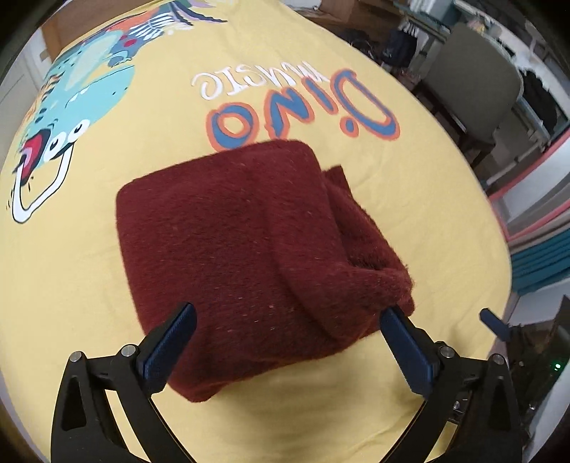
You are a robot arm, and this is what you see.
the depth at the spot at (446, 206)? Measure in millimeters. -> 266
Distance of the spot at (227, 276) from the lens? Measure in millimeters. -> 135
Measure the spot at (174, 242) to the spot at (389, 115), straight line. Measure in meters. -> 0.376
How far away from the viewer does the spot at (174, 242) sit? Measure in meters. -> 0.140
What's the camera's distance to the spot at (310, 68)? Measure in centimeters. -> 32.9
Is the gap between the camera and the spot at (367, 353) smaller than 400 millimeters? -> yes
